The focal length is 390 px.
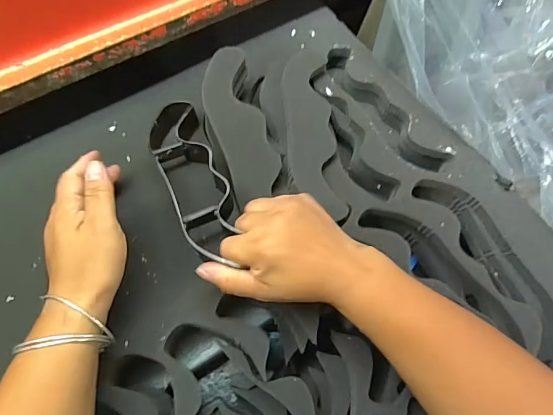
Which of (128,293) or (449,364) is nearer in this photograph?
(449,364)

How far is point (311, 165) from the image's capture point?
0.395 metres

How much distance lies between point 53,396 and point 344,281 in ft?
0.709

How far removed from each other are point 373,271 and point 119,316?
0.224m

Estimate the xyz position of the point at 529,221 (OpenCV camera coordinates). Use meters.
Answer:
(0.258, 0.014, 0.394)

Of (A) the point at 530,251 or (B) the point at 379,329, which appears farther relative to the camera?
(A) the point at 530,251

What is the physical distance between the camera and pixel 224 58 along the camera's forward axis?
399 millimetres

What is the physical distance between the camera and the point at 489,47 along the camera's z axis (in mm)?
509

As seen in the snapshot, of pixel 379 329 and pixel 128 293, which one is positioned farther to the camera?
pixel 128 293

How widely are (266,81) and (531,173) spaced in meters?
0.346

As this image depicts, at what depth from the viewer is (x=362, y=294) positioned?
0.975 feet

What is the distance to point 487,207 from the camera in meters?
0.397

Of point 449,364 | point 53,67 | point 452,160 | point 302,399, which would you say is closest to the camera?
point 449,364

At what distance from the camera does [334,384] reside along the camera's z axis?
0.361m

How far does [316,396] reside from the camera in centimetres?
37.5

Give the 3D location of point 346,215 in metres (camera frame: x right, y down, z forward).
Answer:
(0.071, 0.008, 0.388)

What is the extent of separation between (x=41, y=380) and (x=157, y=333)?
97 mm

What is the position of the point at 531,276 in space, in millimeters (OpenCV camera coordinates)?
(247, 67, 375)

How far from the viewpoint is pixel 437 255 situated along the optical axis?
40.0 cm

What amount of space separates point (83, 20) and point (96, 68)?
4.4 centimetres

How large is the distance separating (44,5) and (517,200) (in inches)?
19.34

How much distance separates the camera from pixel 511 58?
0.494 m

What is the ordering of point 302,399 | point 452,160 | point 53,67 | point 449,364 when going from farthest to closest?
point 452,160 > point 53,67 > point 302,399 > point 449,364
